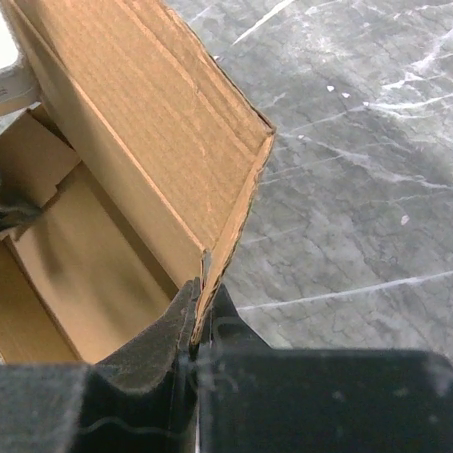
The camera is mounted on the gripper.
Query: Is the gripper more to the left than the box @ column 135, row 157 is?
Result: no
Query: I need the approach-axis distance from the fingertips to the box. A rough figure will do.
Result: 3 cm or so.
